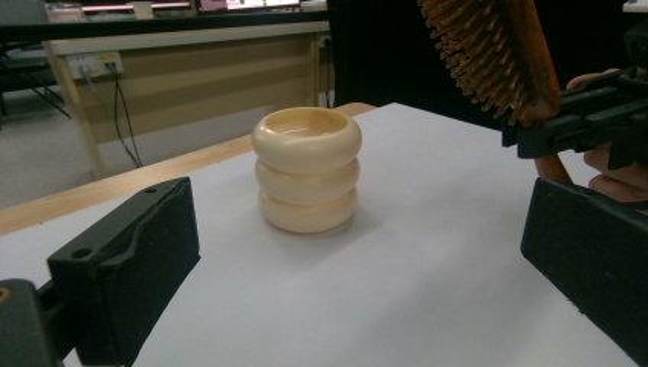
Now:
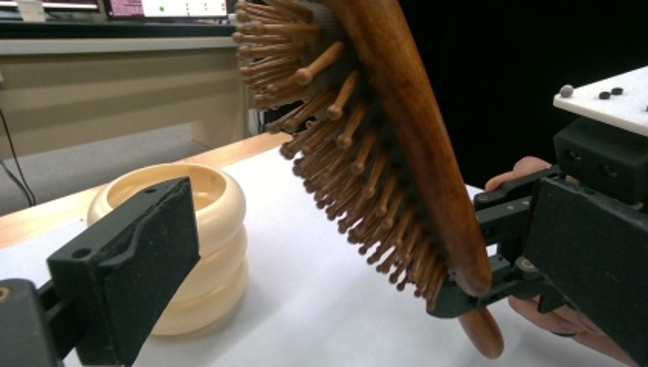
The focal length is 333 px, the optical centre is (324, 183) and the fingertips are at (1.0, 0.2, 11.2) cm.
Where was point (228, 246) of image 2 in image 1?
[346, 169]
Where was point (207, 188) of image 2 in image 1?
[323, 128]
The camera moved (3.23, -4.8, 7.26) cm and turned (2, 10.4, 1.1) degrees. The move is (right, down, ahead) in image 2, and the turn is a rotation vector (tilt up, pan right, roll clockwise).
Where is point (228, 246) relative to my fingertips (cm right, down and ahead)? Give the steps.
In image 1: (346, 169)
Lens distortion: small
Corrected for the turn = (346, 169) rotated by (-2, -10.4, -1.1) degrees = (285, 181)
Shift in y = 181 - 246 = -65 px
Pixels from centre = 181 - 183 = -2 px
Depth = (focal length * move down - pixels from centre * move ahead) / shift = (333 * (-4.8) - (-2) * 7.26) / (-65) = (-1598.4 - (-14.52)) / (-65) = -1583.88 / (-65) = 24.4 cm
Right of the camera = (x - centre x) * depth / focal length = (228 - 324) * 24.4 / 333 = -7.0 cm
Down from the camera = (y - centre y) * depth / focal length = (246 - 183) * 24.4 / 333 = 4.6 cm
Offset = (right, down, depth) - fingertips = (-7.0, 4.6, 24.4) - (1.0, 0.2, 11.2) = (-8.0, 4.4, 13.2) cm
Would closing now pinch that exact spot? no
